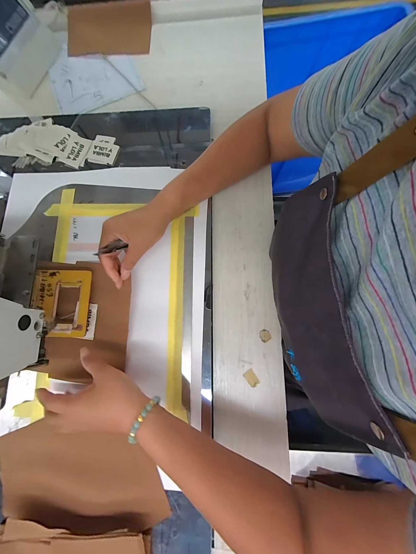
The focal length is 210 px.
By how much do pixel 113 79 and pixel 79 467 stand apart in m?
0.72

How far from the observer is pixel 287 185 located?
63.4 cm

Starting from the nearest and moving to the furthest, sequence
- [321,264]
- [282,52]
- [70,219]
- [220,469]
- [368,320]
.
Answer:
1. [368,320]
2. [321,264]
3. [220,469]
4. [70,219]
5. [282,52]

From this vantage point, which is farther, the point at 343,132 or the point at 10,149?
the point at 10,149

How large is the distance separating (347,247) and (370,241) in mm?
19

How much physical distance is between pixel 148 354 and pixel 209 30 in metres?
0.69

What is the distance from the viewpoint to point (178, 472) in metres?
0.23

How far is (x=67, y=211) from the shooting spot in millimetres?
372

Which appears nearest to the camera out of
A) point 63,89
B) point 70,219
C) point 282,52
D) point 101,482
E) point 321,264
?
point 321,264

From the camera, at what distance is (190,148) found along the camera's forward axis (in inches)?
15.26

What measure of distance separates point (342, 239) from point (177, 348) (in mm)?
271

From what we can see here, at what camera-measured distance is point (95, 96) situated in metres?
0.42

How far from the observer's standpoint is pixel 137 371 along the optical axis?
0.33 m

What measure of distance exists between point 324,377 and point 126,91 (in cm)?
61.9

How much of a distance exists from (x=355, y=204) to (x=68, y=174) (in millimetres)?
465

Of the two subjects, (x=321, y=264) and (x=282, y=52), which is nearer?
(x=321, y=264)

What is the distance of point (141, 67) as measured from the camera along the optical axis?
426mm

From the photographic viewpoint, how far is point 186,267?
355 millimetres

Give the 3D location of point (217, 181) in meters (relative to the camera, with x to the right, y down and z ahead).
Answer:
(0.014, -0.156, 0.332)

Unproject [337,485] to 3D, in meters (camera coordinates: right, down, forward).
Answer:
(0.291, 0.472, 0.519)

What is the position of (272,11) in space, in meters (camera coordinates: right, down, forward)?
(0.490, -2.036, 1.513)

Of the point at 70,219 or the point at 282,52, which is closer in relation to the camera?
the point at 70,219

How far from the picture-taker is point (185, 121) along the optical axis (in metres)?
0.40
